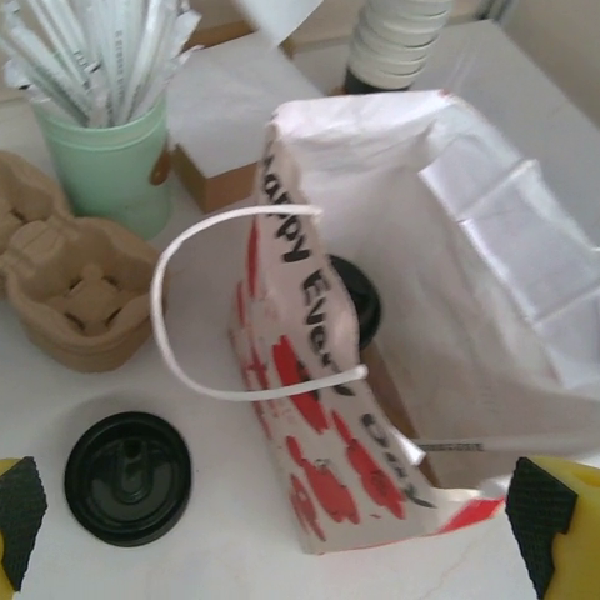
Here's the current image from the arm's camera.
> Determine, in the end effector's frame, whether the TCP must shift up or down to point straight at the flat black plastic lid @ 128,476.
down
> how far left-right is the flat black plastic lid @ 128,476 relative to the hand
left 104mm
